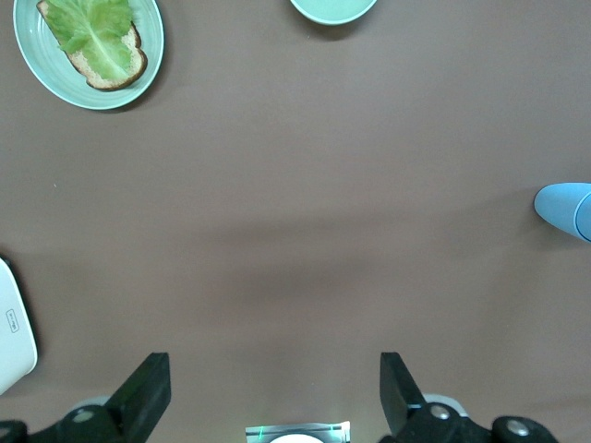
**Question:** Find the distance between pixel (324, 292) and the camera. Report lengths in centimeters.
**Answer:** Seen from the camera, pixel (324, 292) lies at a depth of 59.5 centimeters.

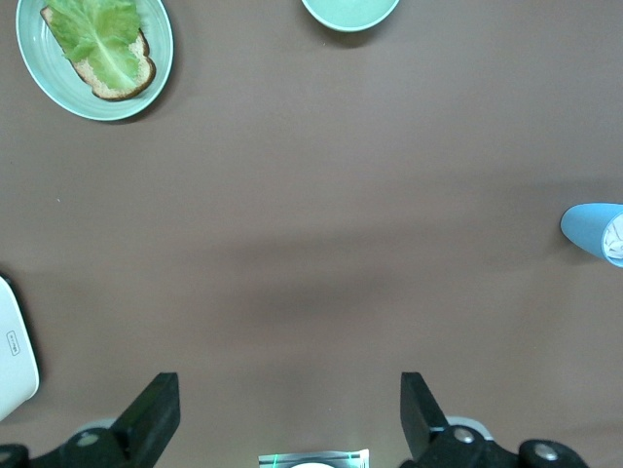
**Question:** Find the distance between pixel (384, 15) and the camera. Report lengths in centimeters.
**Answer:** Seen from the camera, pixel (384, 15) lies at a depth of 46.4 centimeters.

